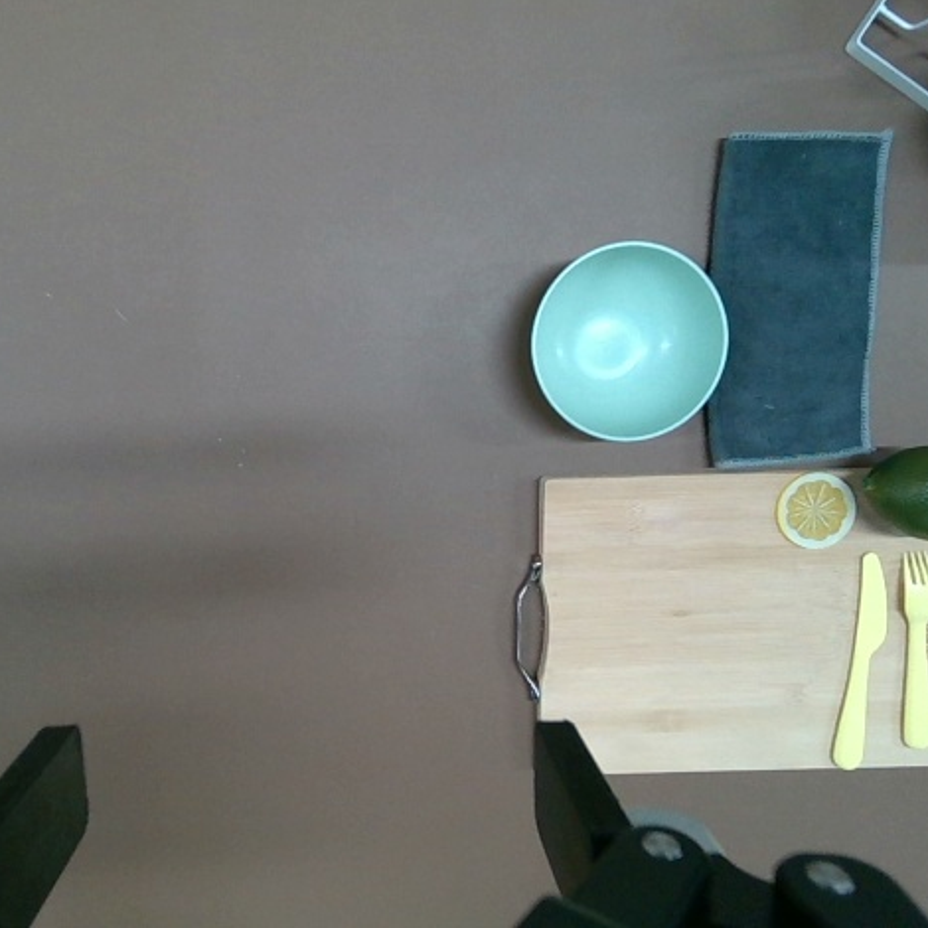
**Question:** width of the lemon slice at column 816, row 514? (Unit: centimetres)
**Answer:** 6.0

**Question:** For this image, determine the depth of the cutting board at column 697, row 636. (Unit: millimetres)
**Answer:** 583

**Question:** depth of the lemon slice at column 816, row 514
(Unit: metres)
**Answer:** 0.568

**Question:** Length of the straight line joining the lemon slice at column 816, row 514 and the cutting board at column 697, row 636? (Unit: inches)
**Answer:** 5.0

